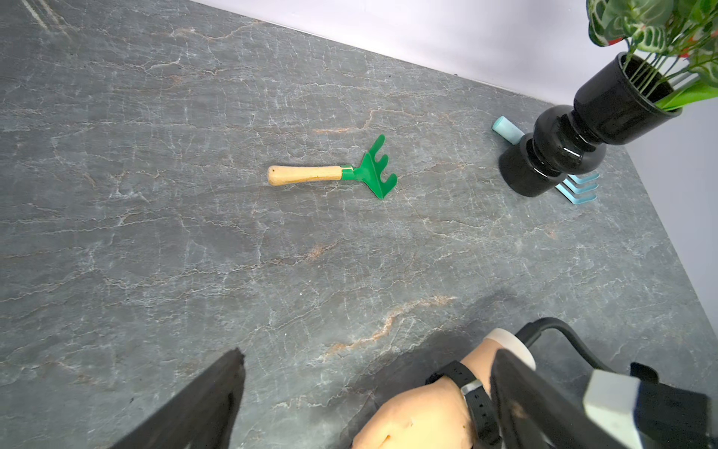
Would the black vase at column 611, row 116 remain out ahead of the end effector after it moves 40 cm forward? Write 1 for yes and 0 for no.
=> 0
Tool tip moves 19 cm along its heading. Still short of the small black rubber-strapped wristwatch at column 454, row 370 afterwards? Write 1 for yes and 0 for no.
=> 0
Compute the lateral displacement of the small black rubber-strapped wristwatch at column 454, row 370 from the center of the fingertips. Give it in centimetres. Leave out the unit. Positive means left.
=> -8.5
For alignment with the black vase at column 611, row 116, would you move the gripper left or right?
=> right
Find the gripper-frame vertical offset from the pointing axis to the small black rubber-strapped wristwatch at column 454, row 370. Give it in centimetres. Leave out the unit. Use signs: + is down.
=> 13.1
